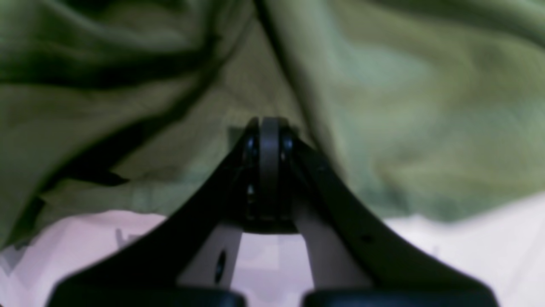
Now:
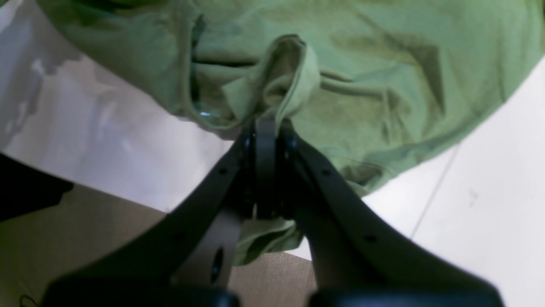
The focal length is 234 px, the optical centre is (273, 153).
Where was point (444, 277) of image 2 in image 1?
on the gripper
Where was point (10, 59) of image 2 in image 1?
out of view
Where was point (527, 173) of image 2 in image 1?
out of view
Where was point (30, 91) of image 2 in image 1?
out of view
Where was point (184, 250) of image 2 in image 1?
on the gripper
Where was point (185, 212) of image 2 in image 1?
on the gripper
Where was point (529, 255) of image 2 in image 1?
out of view
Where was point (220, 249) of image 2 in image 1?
on the gripper
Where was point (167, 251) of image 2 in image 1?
on the gripper
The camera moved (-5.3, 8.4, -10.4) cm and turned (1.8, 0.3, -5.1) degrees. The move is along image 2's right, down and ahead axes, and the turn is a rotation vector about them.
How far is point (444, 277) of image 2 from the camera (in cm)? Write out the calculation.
Same point in image 1: it moves with the camera, so can't triangulate
Estimated depth ≈ 4.7 cm
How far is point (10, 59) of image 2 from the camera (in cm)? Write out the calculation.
Same point in image 1: out of view, so can't triangulate
Estimated depth ≈ 23.8 cm
